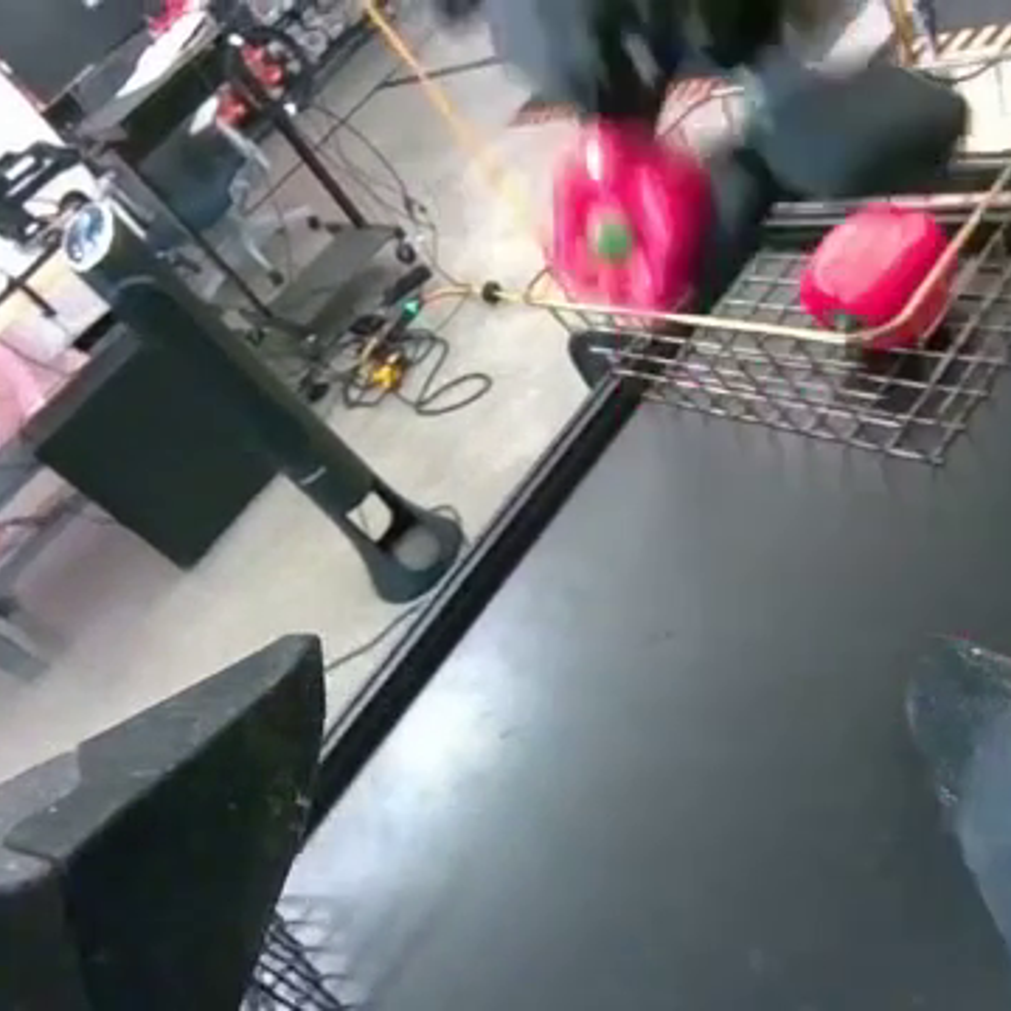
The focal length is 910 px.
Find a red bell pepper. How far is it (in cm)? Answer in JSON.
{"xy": [871, 265], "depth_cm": 52.8}
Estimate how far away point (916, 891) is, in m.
0.368
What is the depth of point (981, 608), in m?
0.431
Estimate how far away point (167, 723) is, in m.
0.080
